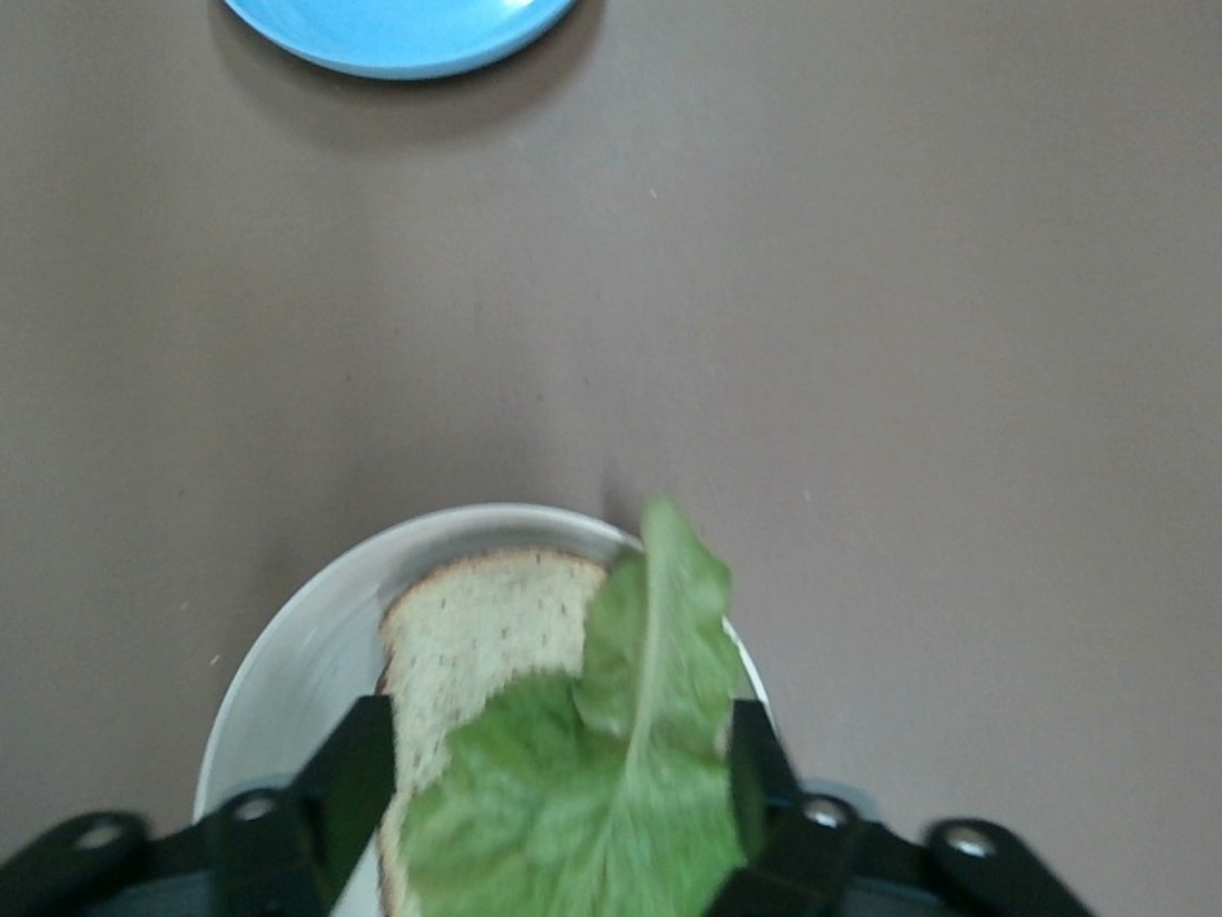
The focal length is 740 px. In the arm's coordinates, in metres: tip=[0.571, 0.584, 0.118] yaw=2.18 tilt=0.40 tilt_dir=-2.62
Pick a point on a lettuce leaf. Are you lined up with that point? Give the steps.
Lettuce leaf: at (579, 803)
Spot straight below the gripper: (573, 712)
Gap right in the image: about 0.002 m
Gap up in the image: about -0.023 m
Image right, in the arm's axes = (cos(yaw), sin(yaw)) = (cos(2.18), sin(2.18)) = (-0.572, 0.820)
Image up, in the arm's axes = (-sin(yaw), cos(yaw)) = (-0.820, -0.572)
Move = gap right * image right + gap up * image up = 0.002 * (-0.572, 0.820) + (-0.023) * (-0.820, -0.572) = (0.018, 0.015) m
New position = tip + move = (0.571, 0.584) + (0.018, 0.015) = (0.589, 0.599) m
Length of the move = sqrt(0.018^2 + 0.015^2) = 0.023 m
Lined up (within 0.02 m)? 0.023 >= 0.02, so no
